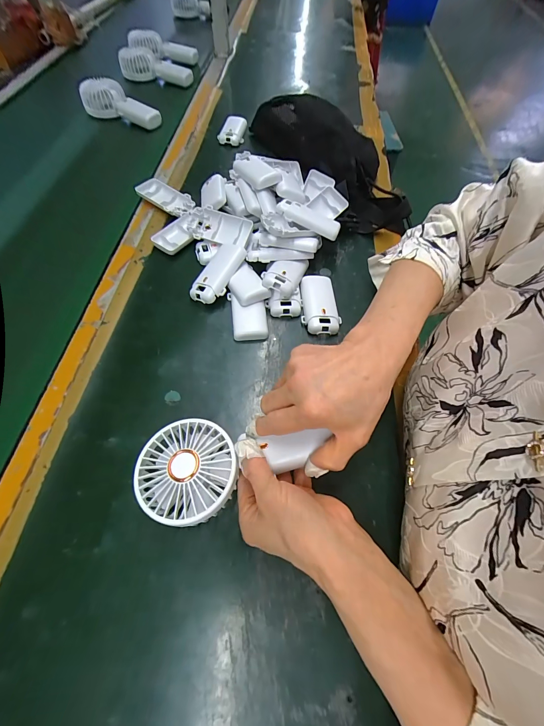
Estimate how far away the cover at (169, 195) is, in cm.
48.2
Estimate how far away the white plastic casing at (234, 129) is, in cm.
61.2
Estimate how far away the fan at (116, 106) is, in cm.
63.1
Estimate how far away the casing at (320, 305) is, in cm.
39.3
